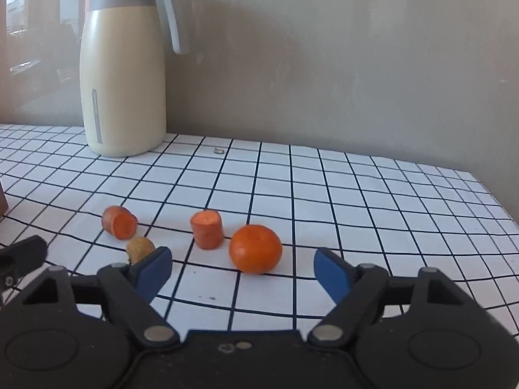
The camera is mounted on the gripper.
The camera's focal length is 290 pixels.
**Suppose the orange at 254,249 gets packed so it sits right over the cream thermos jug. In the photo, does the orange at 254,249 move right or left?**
Left.

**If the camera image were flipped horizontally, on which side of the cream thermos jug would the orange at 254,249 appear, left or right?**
Left.

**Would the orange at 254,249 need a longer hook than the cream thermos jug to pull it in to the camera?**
No.

